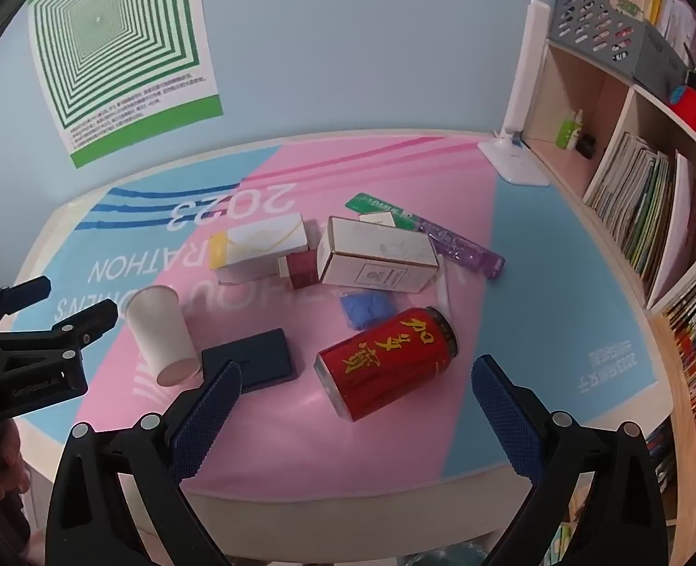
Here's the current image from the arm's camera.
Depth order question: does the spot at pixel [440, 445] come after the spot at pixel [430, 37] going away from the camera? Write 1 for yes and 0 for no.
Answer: 0
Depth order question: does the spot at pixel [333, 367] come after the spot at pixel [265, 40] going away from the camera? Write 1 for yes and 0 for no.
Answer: 0
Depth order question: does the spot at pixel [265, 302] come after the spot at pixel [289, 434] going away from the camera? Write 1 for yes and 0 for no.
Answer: 1
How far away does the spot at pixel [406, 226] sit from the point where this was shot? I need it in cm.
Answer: 36.3 cm.
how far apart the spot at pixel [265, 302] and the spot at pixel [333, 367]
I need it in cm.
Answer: 14.4 cm.
